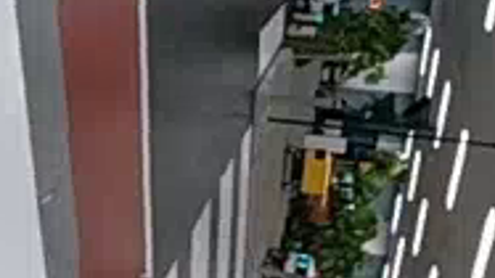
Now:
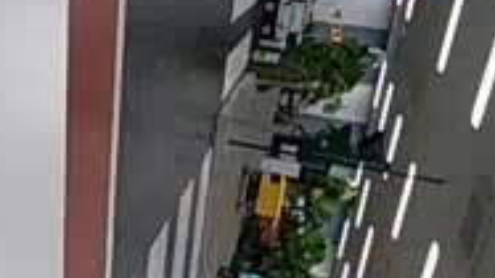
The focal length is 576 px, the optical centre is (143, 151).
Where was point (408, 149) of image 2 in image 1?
[459, 116]
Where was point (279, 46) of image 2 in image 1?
[315, 19]
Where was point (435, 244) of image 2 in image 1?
[493, 213]
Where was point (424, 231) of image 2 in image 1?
[481, 200]
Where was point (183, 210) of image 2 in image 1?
[225, 191]
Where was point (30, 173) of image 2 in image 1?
out of view
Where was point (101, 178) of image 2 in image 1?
[135, 162]
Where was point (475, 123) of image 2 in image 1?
out of view
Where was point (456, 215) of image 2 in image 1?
out of view
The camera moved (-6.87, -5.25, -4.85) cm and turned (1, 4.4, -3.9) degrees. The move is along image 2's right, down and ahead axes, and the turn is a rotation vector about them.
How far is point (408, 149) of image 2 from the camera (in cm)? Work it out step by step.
Match in image 1: (459, 116)
Lens distortion: small
Corrected for the turn = (459, 116) rotated by (-1, -4.4, 3.9) degrees = (405, 146)
Shift in x = 405 - 408 = -3 px, too small to triangulate
Depth by eye ~ 904.2 cm
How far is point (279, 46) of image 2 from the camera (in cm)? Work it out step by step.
Match in image 1: (315, 19)
Lens distortion: small
Corrected for the turn = (315, 19) rotated by (-1, -4.4, 3.9) degrees = (275, 42)
Shift in x = 275 - 279 = -4 px, too small to triangulate
Depth by eye ~ 921.3 cm
